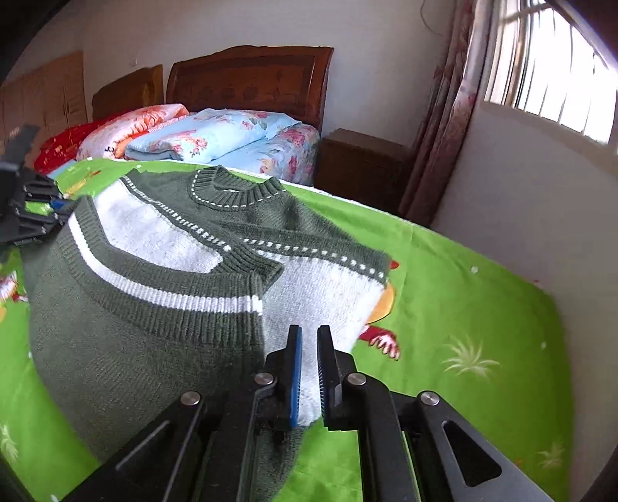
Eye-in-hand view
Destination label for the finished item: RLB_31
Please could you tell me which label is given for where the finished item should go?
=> The label is RLB_31.
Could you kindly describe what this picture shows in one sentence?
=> A dark green and white knitted sweater lies partly folded on a bright green printed sheet in a bedroom, with black grippers around it and another bed, a nightstand, a curtain and a barred window behind.
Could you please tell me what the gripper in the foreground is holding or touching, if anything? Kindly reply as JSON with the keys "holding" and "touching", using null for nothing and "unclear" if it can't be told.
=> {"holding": null, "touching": "unclear"}
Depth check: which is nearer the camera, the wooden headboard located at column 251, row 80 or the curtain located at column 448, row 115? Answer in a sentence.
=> The nearer to the camera, of the wooden headboard located at column 251, row 80 and the curtain located at column 448, row 115, is the curtain.
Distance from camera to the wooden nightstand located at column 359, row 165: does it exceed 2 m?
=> no
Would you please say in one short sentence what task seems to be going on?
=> A garment seems to be being folded on a bed.
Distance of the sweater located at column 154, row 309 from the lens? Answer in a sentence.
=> From the viewpoint of this photo, the sweater located at column 154, row 309 is 0.145 m away.
